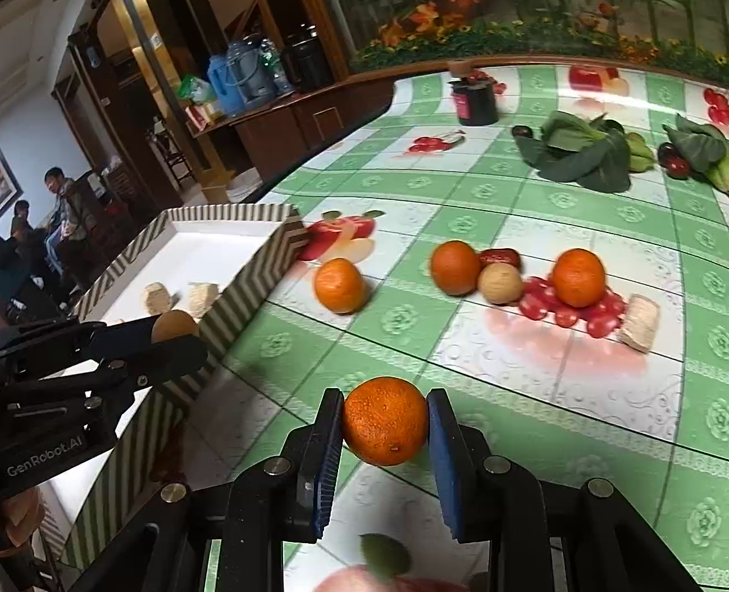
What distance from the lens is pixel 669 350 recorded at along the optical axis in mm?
126

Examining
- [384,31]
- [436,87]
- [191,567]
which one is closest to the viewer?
[191,567]

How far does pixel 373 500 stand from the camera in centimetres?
13.1

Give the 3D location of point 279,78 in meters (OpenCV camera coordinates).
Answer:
(-0.403, -1.018, 1.356)

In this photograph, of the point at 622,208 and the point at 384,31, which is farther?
the point at 384,31

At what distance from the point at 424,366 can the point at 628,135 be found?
1.028ft

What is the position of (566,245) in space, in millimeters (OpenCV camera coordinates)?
(135, -36, 202)

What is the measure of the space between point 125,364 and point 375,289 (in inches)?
6.23

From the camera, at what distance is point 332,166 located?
42.5cm

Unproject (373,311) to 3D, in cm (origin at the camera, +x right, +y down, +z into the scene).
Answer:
(0.6, 1.0, 21.5)

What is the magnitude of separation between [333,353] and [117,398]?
12.5 cm

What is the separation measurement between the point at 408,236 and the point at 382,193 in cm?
8.3

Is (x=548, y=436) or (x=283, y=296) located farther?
(x=283, y=296)

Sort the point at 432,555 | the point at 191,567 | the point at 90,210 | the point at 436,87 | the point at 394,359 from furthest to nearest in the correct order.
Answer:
the point at 90,210 > the point at 436,87 > the point at 394,359 > the point at 432,555 > the point at 191,567

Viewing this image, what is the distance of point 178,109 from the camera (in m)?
1.695

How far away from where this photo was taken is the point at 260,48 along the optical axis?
1.295 m

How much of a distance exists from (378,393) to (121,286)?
1.201ft

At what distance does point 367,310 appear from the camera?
0.217m

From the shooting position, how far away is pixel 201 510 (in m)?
0.063

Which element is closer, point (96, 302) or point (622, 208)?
point (622, 208)

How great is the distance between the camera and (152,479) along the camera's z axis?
0.167 meters

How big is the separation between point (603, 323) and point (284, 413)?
0.595 ft

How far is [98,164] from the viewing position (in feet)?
9.781
